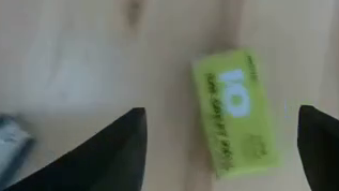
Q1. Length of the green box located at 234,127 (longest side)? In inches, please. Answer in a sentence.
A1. Tip to tip, the green box located at 234,127 measures about 2.0 in.

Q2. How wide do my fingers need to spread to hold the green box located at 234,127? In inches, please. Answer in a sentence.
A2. The true width of the green box located at 234,127 is 1.1 in.

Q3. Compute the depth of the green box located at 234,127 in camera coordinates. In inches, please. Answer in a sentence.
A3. In camera coordinates, the green box located at 234,127 has a depth of 5.5 in.

